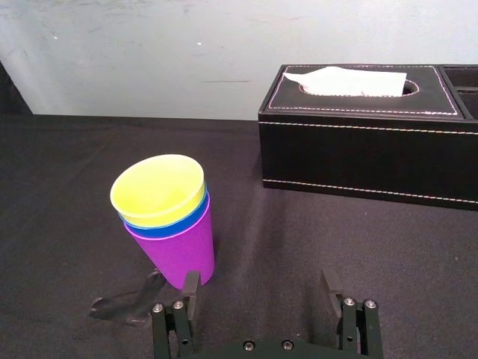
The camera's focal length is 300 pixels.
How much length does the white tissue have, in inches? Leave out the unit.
4.2
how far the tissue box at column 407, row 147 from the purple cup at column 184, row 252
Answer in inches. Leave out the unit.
8.2
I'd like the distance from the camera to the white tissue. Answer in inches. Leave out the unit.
11.8
